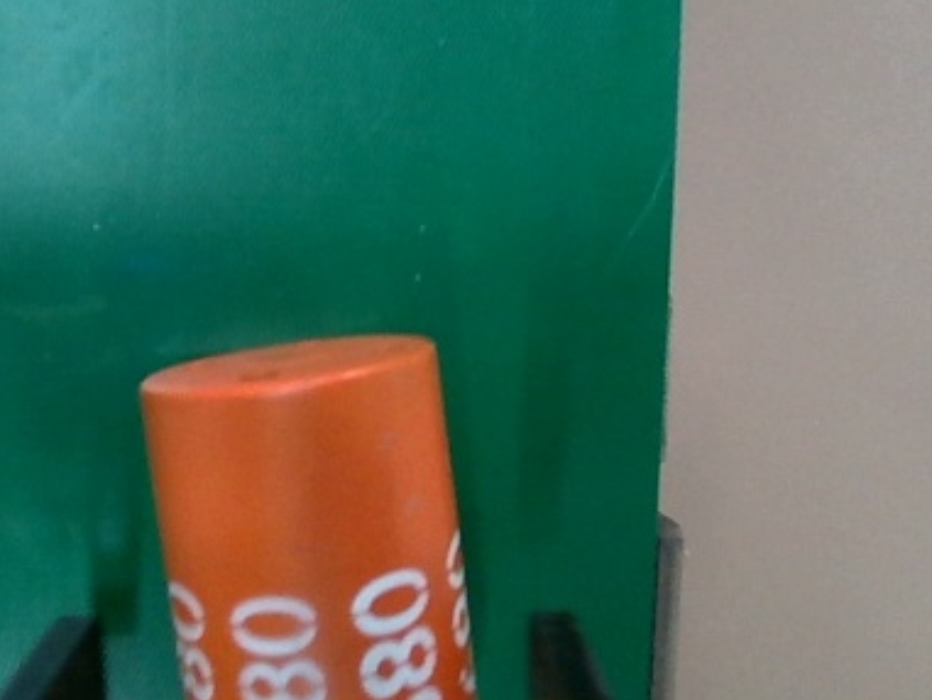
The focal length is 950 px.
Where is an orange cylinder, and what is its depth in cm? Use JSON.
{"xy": [299, 456], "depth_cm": 12.5}
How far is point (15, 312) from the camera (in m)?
0.15
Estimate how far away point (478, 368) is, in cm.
17.1
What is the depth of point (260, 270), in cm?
16.2
